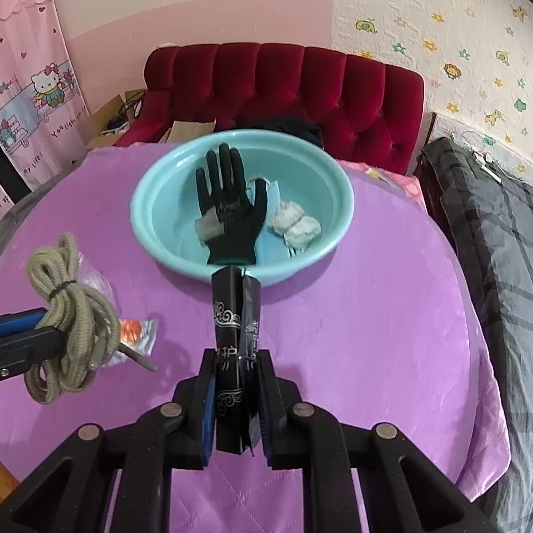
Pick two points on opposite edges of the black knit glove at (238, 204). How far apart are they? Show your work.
Real span ≈ 9.6 cm
Edges: (199, 207), (266, 202)
Span in pixels = √((266 - 199)² + (207 - 202)²) = 67 px
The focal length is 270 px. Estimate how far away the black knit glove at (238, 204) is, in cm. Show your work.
Distance = focal length · real span / span in pixels = 270 · 9.6 / 67 = 38.7 cm
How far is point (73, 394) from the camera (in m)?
0.29
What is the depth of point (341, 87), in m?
0.82
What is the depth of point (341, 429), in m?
0.07
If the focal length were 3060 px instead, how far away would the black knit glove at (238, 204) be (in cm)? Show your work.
Distance = focal length · real span / span in pixels = 3060 · 9.6 / 67 = 438.4 cm
